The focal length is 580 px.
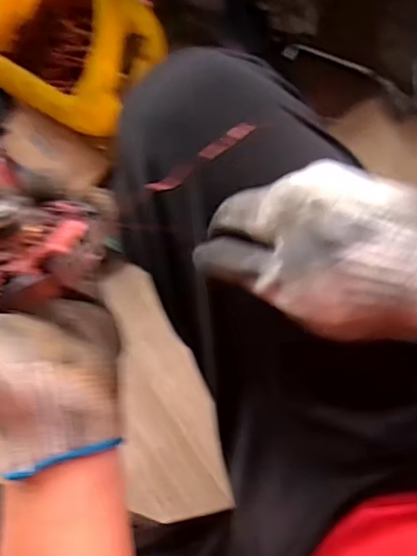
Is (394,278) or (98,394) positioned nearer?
(394,278)

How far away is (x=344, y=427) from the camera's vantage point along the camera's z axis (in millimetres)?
393

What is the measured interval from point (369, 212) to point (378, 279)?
32mm

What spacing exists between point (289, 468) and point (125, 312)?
39.1 centimetres

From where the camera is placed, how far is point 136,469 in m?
0.745

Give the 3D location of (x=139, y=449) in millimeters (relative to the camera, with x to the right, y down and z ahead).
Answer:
(-91, 227, 750)

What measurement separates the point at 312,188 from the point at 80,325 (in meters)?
0.134

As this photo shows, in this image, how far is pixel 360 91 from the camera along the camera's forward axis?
79.5 cm

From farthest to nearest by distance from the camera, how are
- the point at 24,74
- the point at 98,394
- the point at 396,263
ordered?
1. the point at 24,74
2. the point at 98,394
3. the point at 396,263

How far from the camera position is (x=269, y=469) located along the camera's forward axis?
16.31 inches

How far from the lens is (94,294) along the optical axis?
1.052ft

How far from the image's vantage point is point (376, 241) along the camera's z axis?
25.4 cm

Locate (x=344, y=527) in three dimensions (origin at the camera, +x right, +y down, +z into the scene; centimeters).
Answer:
(8.8, 16.2, 36.3)

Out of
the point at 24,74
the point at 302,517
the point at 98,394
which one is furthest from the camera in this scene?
the point at 24,74

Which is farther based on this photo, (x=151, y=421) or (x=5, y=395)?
(x=151, y=421)

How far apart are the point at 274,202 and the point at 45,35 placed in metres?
0.667

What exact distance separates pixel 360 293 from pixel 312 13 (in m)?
0.631

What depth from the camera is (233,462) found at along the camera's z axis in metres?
0.438

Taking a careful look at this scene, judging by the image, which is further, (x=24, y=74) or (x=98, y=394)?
(x=24, y=74)

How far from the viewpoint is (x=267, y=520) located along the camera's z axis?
0.395 metres

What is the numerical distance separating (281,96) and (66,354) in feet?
0.804

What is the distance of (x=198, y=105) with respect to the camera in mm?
409

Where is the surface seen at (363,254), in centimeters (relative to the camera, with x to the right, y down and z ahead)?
(6.7, -1.0, 25.4)
